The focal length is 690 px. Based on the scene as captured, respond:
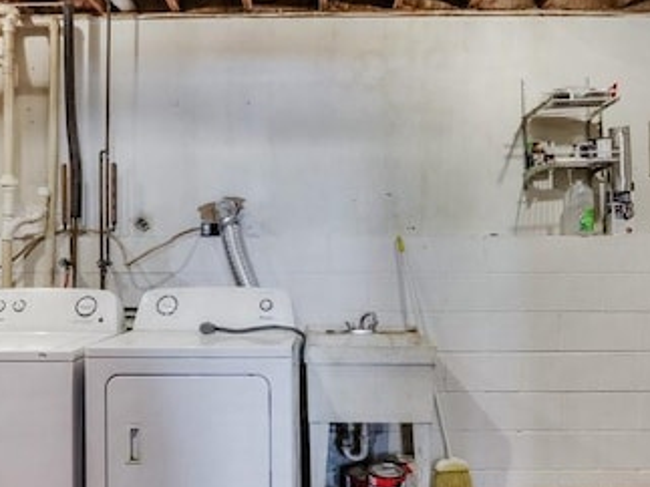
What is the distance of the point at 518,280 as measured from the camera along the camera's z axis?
3482mm

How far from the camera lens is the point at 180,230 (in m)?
3.52

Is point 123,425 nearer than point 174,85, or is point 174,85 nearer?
point 123,425

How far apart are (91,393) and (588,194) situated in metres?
2.61

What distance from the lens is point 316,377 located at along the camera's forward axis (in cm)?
294

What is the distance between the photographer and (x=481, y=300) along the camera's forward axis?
11.4 feet

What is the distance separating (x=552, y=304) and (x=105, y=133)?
244 cm

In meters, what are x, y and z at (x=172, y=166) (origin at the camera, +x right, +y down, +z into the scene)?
(-0.79, -0.40, 3.54)

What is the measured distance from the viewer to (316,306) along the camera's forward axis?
11.4 ft

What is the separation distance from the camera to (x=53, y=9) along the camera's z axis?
360cm

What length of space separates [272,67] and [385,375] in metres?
1.69

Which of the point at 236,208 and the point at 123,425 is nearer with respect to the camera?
the point at 123,425

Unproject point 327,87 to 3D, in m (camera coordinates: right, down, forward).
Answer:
(0.01, -0.80, 3.56)

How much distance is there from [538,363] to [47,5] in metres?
3.06

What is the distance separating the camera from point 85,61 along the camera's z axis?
3586 mm

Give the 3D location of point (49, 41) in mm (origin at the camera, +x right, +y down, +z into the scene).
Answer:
(-1424, -1040, 3556)

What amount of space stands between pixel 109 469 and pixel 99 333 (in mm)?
691

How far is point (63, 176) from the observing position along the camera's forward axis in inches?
138

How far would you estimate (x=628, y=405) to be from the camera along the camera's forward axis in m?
3.47

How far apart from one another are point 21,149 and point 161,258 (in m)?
0.93

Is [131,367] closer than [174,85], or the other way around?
[131,367]
